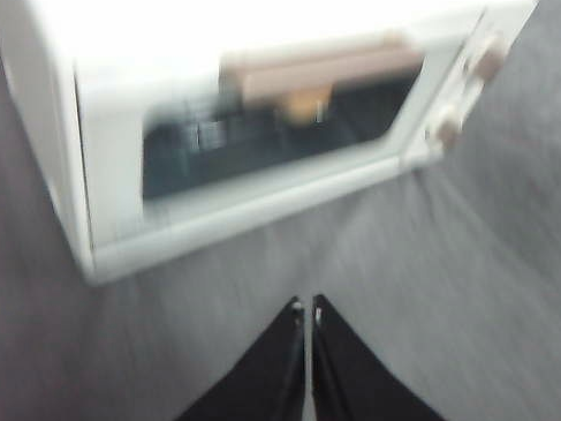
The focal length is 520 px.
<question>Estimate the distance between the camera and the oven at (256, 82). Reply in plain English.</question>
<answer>It's roughly 0.285 m from the lens.</answer>
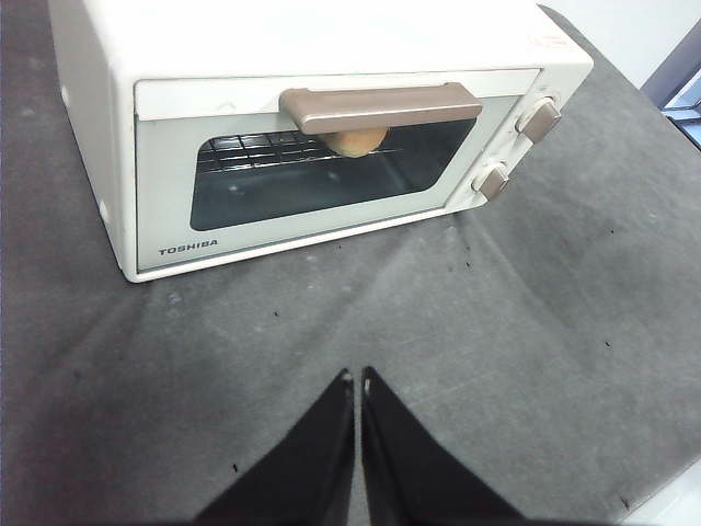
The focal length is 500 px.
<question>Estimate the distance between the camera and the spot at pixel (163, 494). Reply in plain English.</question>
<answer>It's roughly 0.311 m from the lens.</answer>
